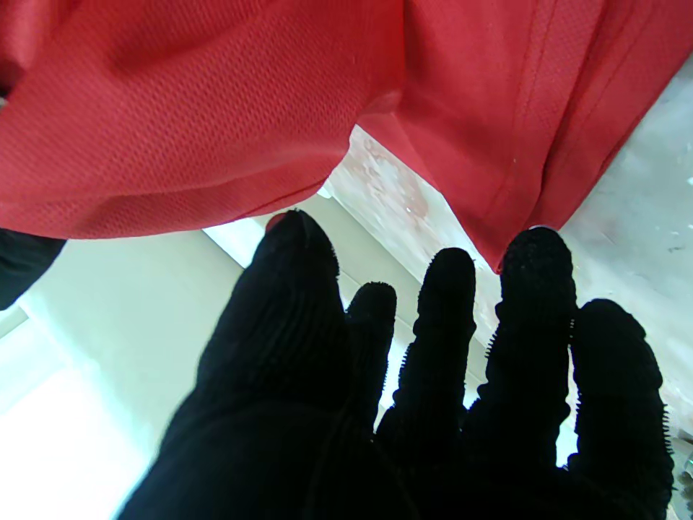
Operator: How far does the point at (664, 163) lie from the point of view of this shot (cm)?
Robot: Estimated at 12cm.
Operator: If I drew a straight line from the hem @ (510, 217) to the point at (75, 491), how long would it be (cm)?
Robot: roughly 54cm
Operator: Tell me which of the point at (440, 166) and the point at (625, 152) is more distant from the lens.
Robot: I'd go with the point at (440, 166).
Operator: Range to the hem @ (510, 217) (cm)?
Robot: About 19cm.
